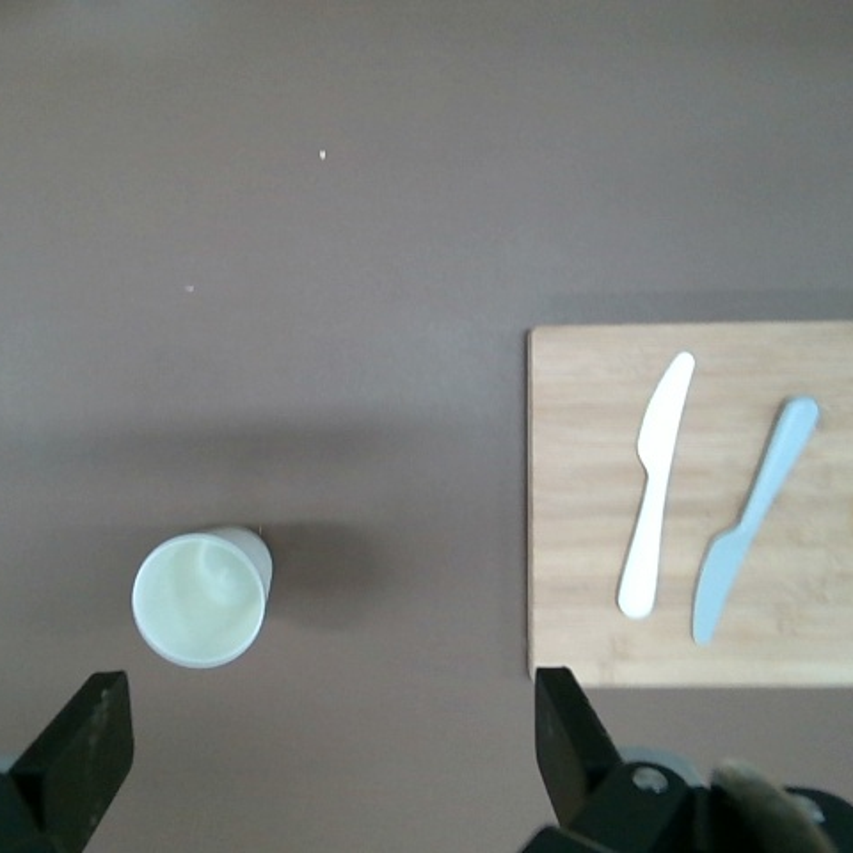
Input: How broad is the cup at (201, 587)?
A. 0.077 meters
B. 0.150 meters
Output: A
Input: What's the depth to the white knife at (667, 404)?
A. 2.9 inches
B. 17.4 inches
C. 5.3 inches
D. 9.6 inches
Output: B
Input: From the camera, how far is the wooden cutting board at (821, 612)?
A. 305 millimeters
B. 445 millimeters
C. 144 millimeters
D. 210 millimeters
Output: B
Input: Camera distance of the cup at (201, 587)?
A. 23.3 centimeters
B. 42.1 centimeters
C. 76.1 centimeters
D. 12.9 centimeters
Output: B
